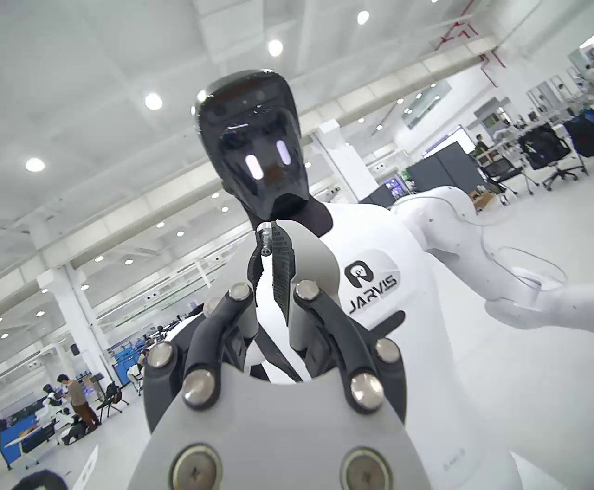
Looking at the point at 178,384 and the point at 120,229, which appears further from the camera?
the point at 120,229

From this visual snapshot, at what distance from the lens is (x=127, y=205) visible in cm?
480.1

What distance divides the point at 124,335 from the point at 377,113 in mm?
9254

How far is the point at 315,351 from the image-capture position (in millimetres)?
83

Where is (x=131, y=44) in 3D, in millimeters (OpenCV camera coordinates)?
(-1989, -2473, 2693)

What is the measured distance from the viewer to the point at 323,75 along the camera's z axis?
4579 mm

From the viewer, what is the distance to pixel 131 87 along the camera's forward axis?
123.69 inches

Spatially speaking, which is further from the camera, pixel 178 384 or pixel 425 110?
pixel 425 110

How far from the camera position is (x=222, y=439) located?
4.8 centimetres

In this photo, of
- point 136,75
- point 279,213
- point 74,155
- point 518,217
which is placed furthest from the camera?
point 74,155

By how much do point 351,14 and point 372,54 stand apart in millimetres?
1249

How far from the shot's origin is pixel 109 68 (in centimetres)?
281.3

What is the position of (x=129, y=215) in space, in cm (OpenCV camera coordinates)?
(-336.5, -44.2, 474.1)

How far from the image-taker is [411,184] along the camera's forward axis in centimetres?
411.0

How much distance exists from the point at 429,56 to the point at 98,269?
33.774 ft

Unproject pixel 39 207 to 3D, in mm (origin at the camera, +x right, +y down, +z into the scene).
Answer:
(-4660, -540, 3969)

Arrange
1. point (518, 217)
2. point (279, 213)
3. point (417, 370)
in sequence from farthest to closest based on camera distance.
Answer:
point (518, 217), point (279, 213), point (417, 370)

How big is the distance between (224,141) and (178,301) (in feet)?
23.238

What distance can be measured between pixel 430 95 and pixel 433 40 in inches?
54.69

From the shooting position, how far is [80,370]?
209.37 inches

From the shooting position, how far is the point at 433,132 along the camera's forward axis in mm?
6066

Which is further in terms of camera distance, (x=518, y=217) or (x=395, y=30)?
(x=395, y=30)

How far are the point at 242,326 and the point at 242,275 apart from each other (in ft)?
0.073
